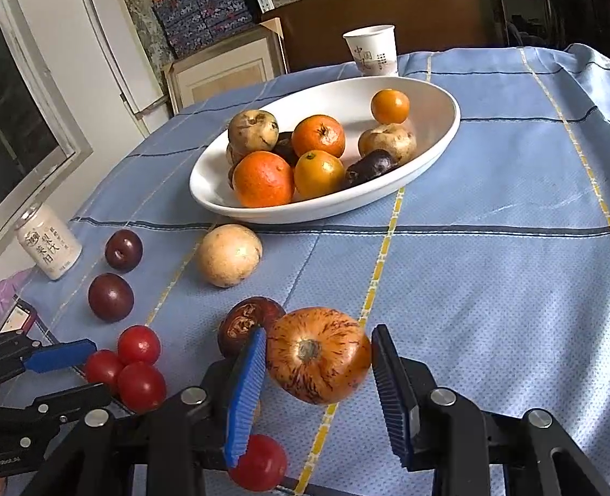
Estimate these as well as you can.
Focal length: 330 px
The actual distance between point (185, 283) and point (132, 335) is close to 6.8 cm.
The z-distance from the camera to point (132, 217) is 37.5 cm.
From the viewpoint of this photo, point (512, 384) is 12.2 cm away.
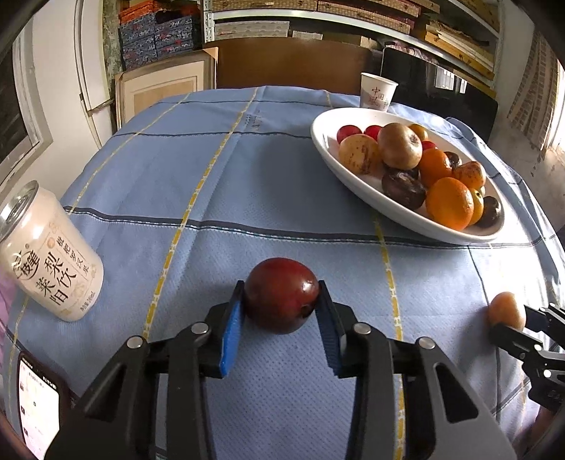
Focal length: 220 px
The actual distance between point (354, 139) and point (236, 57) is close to 110.8 cm.
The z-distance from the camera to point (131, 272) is 13.3 cm.
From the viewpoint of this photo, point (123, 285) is 12.5 cm away.
